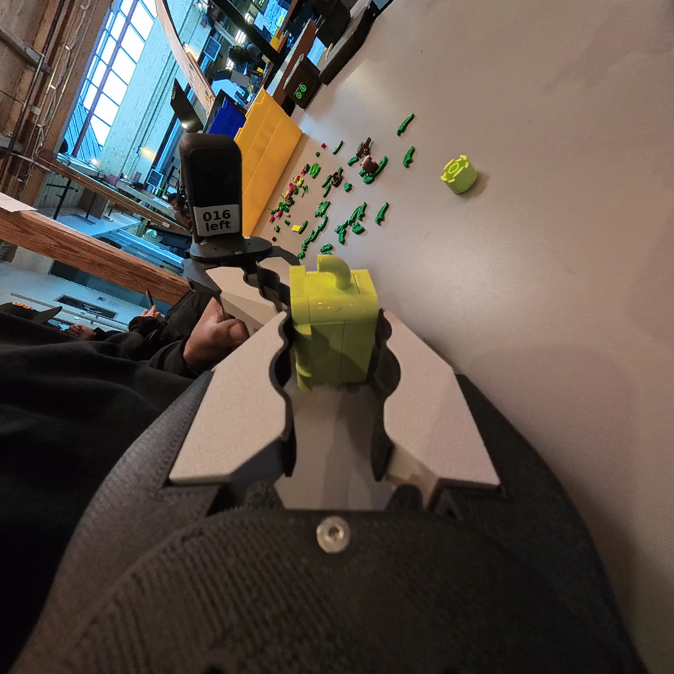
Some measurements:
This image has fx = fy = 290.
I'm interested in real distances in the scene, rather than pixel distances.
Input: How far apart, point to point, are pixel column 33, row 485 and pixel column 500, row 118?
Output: 37.2 centimetres.
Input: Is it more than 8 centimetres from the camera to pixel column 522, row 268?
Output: Yes.
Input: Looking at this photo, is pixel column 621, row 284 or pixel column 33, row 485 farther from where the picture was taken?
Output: Pixel column 33, row 485.
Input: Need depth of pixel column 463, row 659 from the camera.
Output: 3.8 centimetres.
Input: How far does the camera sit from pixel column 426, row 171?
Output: 20.9 centimetres.
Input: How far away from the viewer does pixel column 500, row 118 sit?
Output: 17.1 centimetres.
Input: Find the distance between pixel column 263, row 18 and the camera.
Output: 372.9 centimetres.
